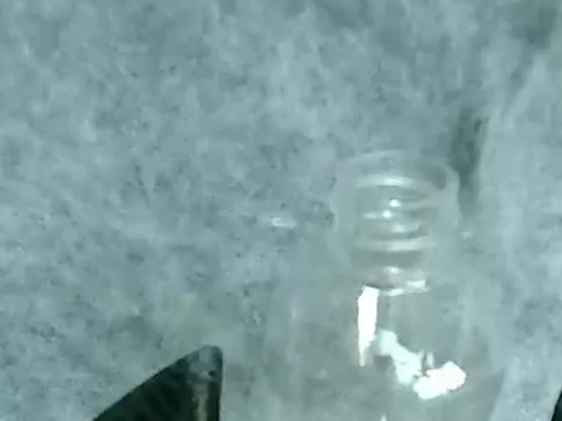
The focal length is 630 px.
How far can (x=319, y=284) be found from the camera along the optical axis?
0.124 meters

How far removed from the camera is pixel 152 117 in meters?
0.112

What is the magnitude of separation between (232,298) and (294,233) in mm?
20

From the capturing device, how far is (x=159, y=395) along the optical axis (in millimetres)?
106

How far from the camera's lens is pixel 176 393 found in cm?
10.7

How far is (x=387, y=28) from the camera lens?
103mm

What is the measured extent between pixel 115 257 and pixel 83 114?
1.16 inches

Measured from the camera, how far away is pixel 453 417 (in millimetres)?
132

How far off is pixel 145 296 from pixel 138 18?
0.181 feet

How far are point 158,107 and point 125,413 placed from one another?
0.052 meters

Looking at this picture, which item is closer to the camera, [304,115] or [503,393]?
[304,115]

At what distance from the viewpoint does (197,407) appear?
10.9 centimetres

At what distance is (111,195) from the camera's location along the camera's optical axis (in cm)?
12.0

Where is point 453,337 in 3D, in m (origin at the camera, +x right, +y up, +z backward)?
(0.034, -0.025, -0.124)

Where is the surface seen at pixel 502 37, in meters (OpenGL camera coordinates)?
(0.035, 0.027, -0.102)
